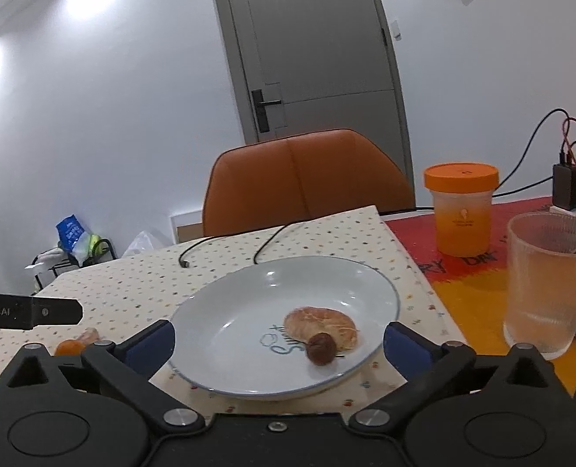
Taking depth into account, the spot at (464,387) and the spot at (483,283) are 11.7 inches apart.
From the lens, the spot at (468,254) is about 14.7 inches away.
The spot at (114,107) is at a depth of 64.3 inches.
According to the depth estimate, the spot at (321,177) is 29.9 inches from the camera.
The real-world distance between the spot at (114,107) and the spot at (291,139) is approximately 55.9 inches.
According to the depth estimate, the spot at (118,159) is 68.3 inches from the camera.
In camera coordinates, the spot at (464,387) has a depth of 2.9 inches.
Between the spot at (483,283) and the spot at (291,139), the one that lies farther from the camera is the spot at (291,139).
